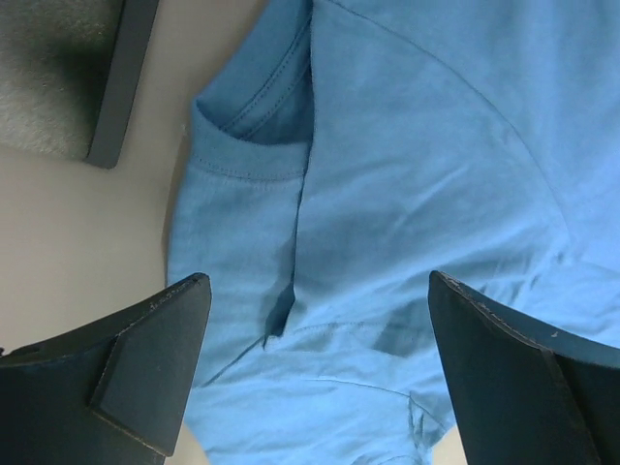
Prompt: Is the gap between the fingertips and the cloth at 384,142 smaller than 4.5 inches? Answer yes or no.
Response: Yes

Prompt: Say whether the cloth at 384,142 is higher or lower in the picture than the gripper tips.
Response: Higher

